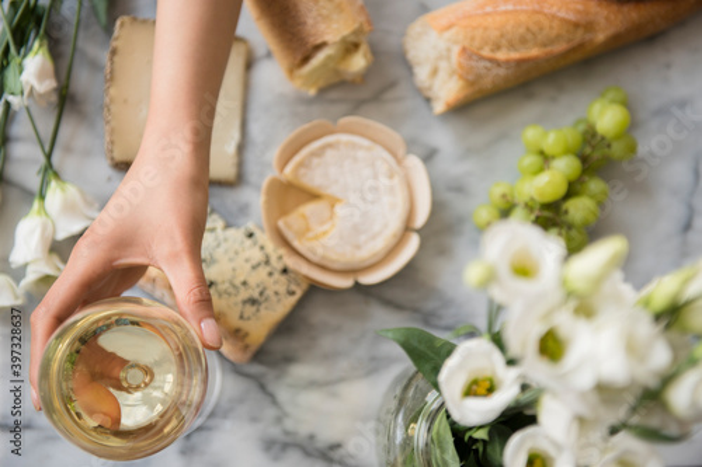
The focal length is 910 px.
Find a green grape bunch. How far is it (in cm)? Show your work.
Position in the image: (565, 171)
Edges: (485, 227), (628, 98)
Apparent span = sqrt((628 - 485)^2 + (227 - 98)^2) = 193 px
Actual span ≈ 12.4 cm
Distance from the camera = focal length * actual span / apparent span = 910 * 12.4 / 193 = 58.5 cm
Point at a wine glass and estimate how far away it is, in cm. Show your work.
Position in the image: (124, 377)
Edges: (41, 397), (215, 358)
Apparent span = sqrt((215 - 41)^2 + (397 - 358)^2) = 178 px
Actual span ≈ 9.3 cm
Distance from the camera = focal length * actual span / apparent span = 910 * 9.3 / 178 = 47.5 cm
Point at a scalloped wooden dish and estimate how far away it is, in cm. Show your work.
Position in the image: (296, 197)
Edges: (268, 177), (420, 227)
Apparent span = sqrt((420 - 268)^2 + (227 - 177)^2) = 160 px
Actual span ≈ 10.4 cm
Distance from the camera = focal length * actual span / apparent span = 910 * 10.4 / 160 = 59.1 cm
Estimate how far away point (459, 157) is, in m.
0.62
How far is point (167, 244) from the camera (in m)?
0.50
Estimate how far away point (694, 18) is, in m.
0.64
